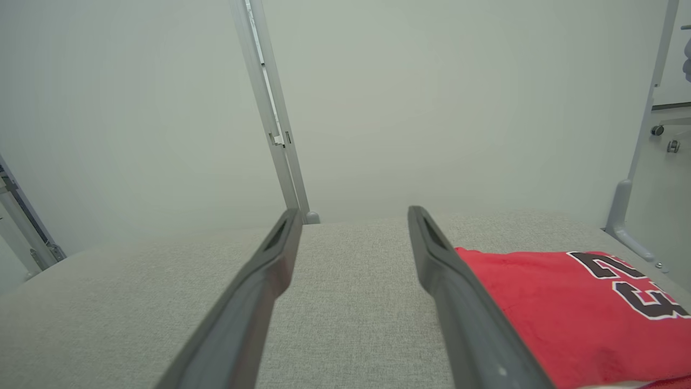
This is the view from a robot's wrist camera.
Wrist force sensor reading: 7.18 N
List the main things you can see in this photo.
gripper fingers, red fabric, grey table, pale panels, metal frame posts
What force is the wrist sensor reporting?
The wrist sensor is reporting 7.18 N.
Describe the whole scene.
Two dark grey gripper fingers reach in over a speckled grey surface. A piece of red cloth with black and white numbers lies on the right side. Behind the surface are pale, plain panels held by metal posts.
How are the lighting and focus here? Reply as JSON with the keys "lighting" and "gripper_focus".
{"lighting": "bright and even", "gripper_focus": "slightly blurry"}
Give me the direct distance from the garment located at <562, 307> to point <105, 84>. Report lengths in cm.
The estimated distance from point <105, 84> to the garment located at <562, 307> is 113.4 cm.
